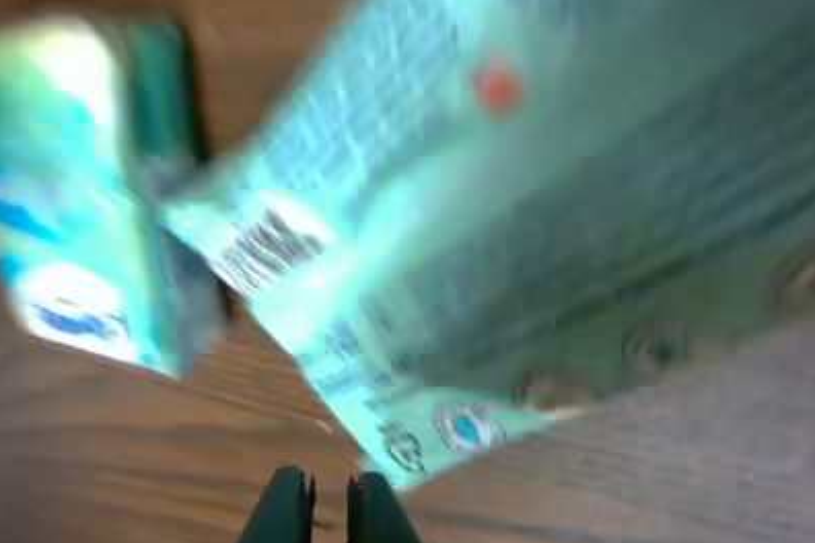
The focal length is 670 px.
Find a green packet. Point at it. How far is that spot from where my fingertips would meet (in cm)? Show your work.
Where the fingertips would meet: at (350, 504), depth ≈ 9.5 cm
Green packet: at (62, 85), depth ≈ 12.9 cm
Ahead = object depth - fingertip depth = 12.9 - 9.5 = 3.4 cm
Right of the fingertips ≈ -5.6 cm
Down from the fingertips ≈ -6.9 cm
Straight-line distance = √(ahead² + right² + down²) = √(3.4² + (-5.6)² + (-6.9)²) = 9.5 cm
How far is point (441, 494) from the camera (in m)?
0.152
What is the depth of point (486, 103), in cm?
8.4
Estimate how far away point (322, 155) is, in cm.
10.2
